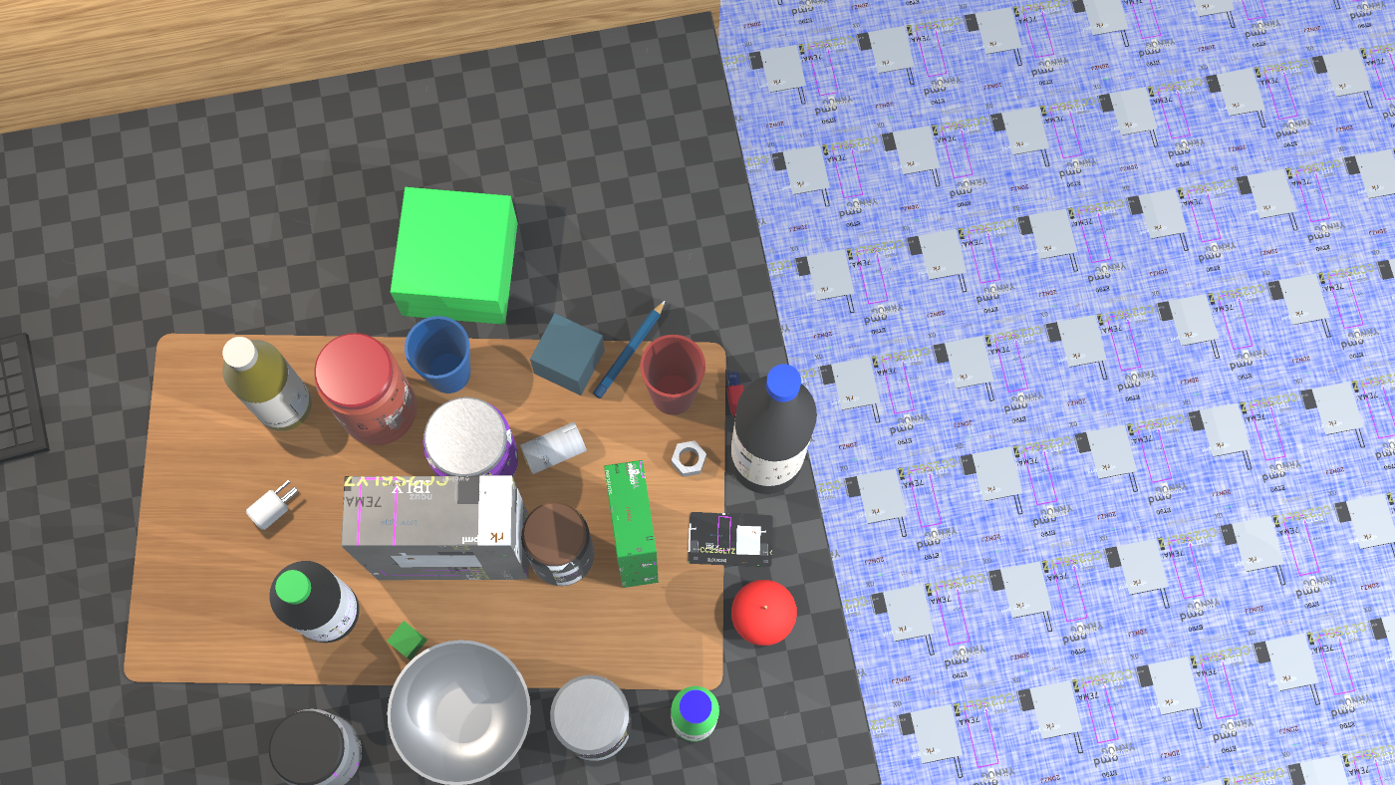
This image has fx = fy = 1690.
what is distance of the pencil seen at 628,352 to the camera
Use feet. Format: JSON
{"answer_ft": 5.9}

the bottle seen at 772,430 further from lens than the spot at 783,317
Format: JSON
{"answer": false}

What depth does the camera see the box seen at 632,523 at? Use feet. Format: JSON
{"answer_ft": 5.1}

